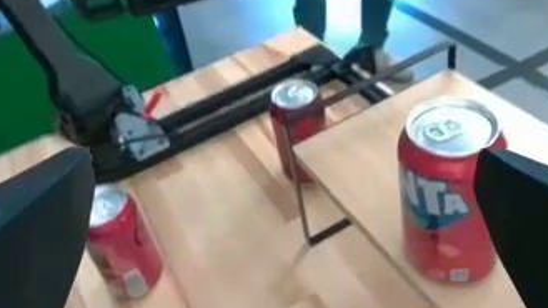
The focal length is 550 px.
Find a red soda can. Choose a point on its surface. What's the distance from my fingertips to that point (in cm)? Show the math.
Where the fingertips would meet: at (299, 177), depth ≈ 10.9 cm
Red soda can: at (452, 129), depth ≈ 32.9 cm
Ahead = object depth - fingertip depth = 32.9 - 10.9 = 22.0 cm
Right of the fingertips ≈ 11.4 cm
Down from the fingertips ≈ 0.8 cm
Total distance = sqrt(ahead^2 + right^2 + down^2) = sqrt(22.0^2 + 11.4^2 + 0.8^2) = 24.8 cm
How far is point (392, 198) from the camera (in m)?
0.449
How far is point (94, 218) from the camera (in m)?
0.536
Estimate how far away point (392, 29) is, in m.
2.512
